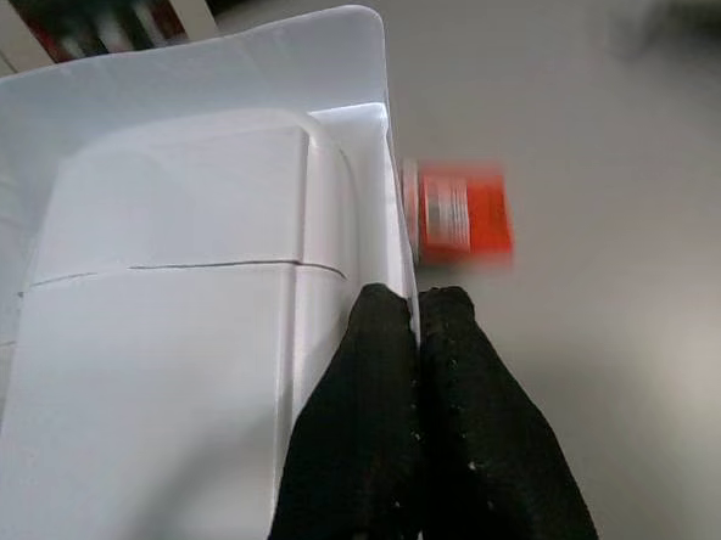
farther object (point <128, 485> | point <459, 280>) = point <459, 280>
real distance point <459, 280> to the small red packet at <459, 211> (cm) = 4.2
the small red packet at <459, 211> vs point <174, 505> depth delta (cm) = 14.5
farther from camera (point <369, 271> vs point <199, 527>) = point <369, 271>
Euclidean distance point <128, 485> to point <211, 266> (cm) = 4.1
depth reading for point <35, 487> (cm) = 8.8
